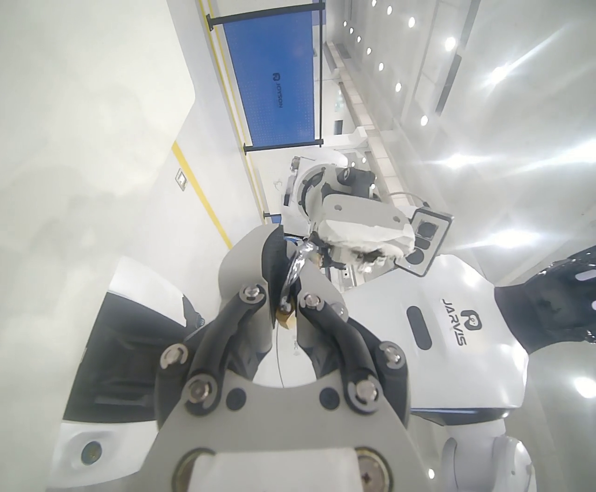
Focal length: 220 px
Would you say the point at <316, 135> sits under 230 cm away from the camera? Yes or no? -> no
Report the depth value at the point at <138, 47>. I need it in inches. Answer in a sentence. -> The z-distance from the camera to the point at <138, 47> is 12.1 in.
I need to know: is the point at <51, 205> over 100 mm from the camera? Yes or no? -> yes
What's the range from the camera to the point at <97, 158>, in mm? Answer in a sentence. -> The estimated depth of the point at <97, 158> from the camera is 239 mm.
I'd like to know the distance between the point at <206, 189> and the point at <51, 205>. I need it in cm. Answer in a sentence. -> The vector from the point at <206, 189> to the point at <51, 205> has a length of 194.4 cm.
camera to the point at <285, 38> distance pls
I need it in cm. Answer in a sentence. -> The point at <285, 38> appears at a camera distance of 221.2 cm.
